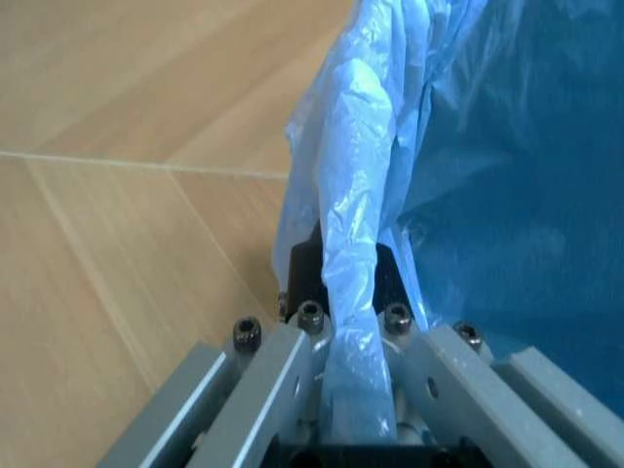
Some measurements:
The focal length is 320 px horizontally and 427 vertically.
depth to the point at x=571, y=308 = 0.204m.
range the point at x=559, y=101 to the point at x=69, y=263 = 0.514m.
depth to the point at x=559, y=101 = 0.174m.
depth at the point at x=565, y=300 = 0.207m.
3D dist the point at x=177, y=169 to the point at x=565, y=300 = 0.465m.
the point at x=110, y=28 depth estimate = 0.557m.
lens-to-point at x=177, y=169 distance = 0.471m.
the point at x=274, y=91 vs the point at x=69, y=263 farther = The point at x=274, y=91.
